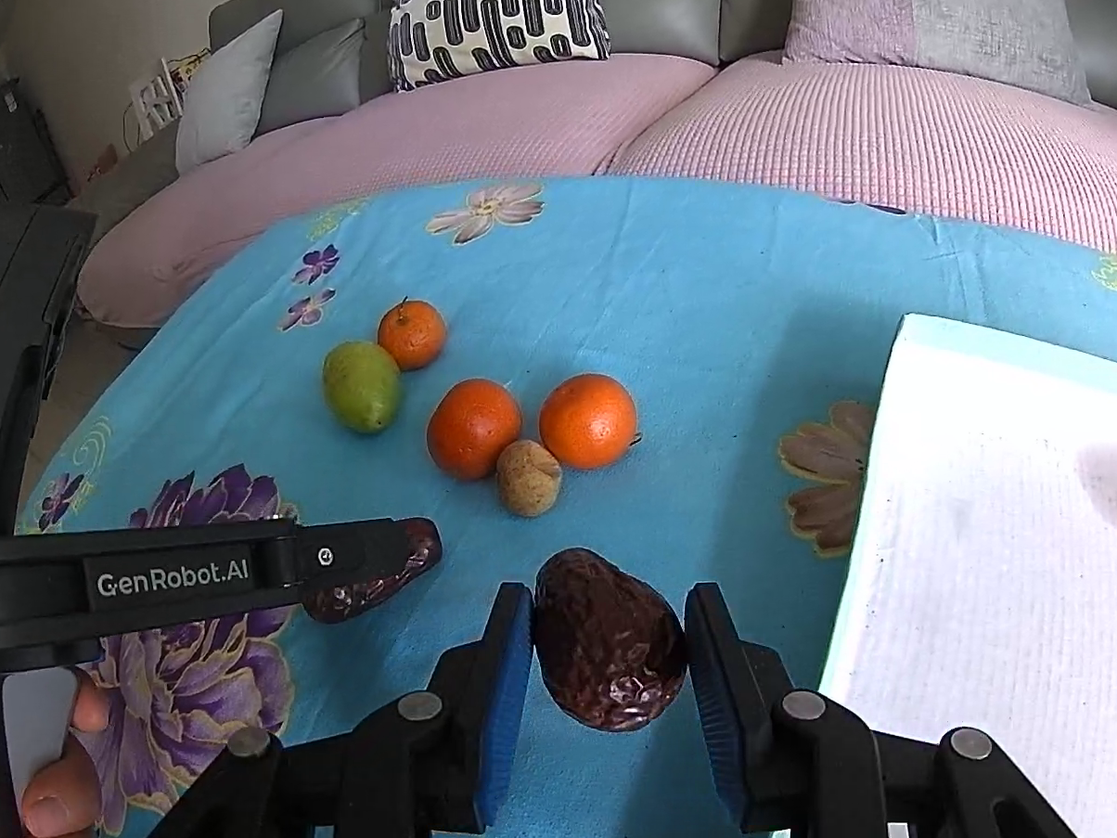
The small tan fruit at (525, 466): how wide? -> 2 centimeters
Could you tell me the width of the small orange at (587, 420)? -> 3 centimeters
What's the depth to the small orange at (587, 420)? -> 20 centimeters
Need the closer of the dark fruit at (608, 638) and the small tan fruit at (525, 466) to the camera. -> The dark fruit
